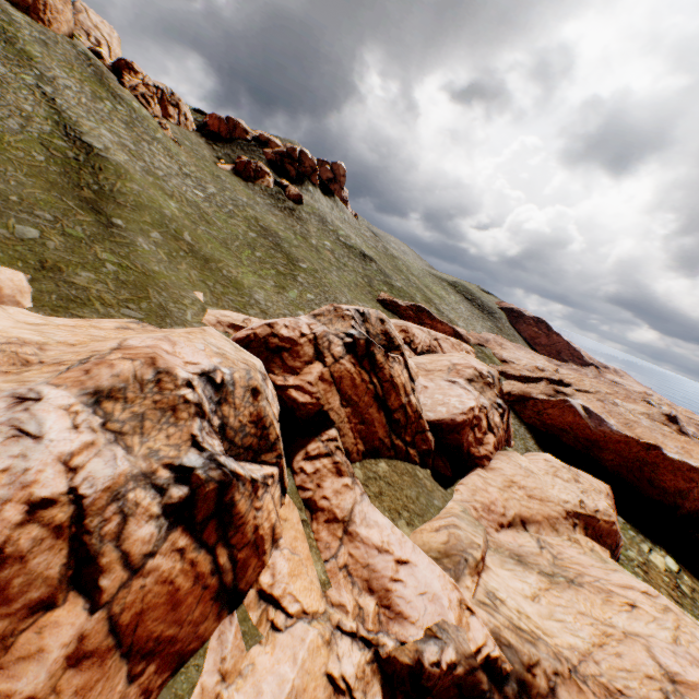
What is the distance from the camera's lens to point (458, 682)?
13797 mm

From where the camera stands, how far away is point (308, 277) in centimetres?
4231

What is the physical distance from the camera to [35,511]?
835cm

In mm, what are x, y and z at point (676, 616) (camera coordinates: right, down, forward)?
(17446, 14243, 18641)

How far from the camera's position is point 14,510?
26.1 ft

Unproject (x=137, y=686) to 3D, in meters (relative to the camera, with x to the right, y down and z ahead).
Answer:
(-5.88, 9.32, 9.67)

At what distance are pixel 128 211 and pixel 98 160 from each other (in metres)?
6.53

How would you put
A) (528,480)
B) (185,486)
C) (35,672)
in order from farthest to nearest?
1. (528,480)
2. (185,486)
3. (35,672)

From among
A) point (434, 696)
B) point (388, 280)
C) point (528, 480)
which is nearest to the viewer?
point (434, 696)

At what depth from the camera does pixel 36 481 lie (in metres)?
8.44

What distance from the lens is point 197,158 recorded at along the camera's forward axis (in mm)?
50625

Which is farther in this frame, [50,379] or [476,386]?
[476,386]

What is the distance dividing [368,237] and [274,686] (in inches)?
2886

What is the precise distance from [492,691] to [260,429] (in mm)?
14325

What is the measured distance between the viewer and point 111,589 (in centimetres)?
888

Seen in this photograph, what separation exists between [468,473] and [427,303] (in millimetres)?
39781

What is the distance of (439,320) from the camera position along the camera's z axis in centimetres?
5366

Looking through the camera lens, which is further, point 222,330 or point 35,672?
point 222,330

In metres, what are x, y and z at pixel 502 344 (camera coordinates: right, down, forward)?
(29.50, -0.94, 67.19)

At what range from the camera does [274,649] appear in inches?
504

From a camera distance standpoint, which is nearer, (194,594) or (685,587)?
(194,594)

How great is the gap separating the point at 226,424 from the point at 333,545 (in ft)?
27.8

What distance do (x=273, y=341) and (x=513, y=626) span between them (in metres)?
19.6
